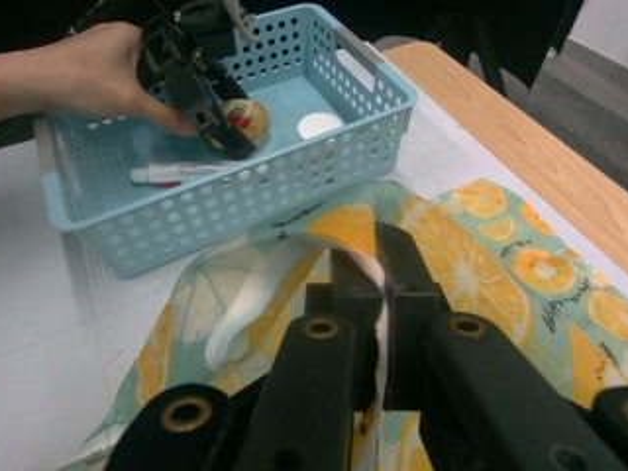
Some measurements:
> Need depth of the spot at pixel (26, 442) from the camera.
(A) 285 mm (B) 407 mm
A
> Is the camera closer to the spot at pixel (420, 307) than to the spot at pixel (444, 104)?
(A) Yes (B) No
A
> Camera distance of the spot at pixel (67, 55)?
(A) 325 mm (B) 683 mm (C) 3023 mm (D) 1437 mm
A
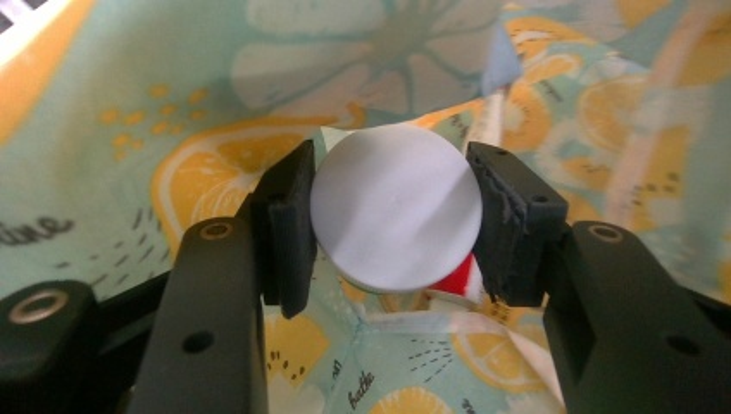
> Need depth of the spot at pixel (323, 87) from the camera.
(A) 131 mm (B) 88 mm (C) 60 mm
B
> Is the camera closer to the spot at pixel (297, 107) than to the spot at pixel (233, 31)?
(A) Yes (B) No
B
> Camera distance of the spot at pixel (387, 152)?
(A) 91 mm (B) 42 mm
A
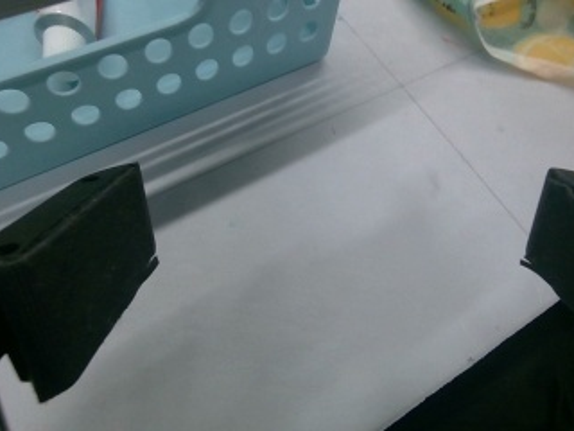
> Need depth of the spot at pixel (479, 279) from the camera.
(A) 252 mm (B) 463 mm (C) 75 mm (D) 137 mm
D
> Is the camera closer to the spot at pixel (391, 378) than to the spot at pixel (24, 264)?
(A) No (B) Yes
A
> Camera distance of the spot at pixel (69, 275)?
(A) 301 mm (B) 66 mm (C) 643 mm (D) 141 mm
B
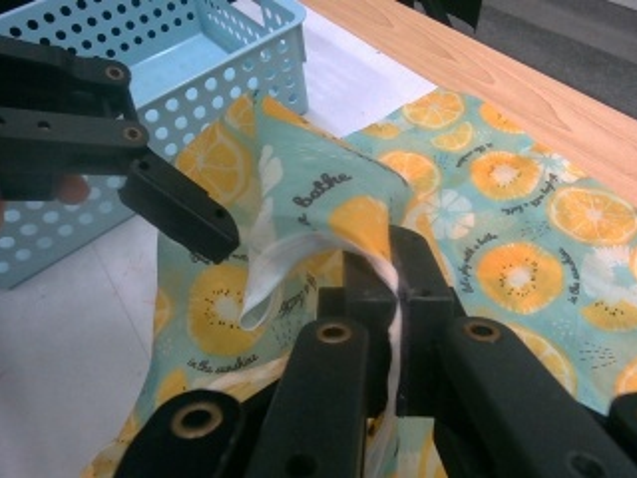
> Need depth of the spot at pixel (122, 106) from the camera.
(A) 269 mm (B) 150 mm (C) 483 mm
B
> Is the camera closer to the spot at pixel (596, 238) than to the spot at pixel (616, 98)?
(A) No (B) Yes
B
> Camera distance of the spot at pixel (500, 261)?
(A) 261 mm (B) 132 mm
A
